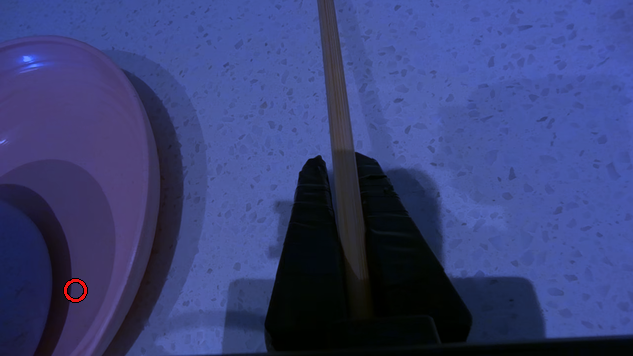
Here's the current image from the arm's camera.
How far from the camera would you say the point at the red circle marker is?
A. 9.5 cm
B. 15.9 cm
B. 15.9 cm
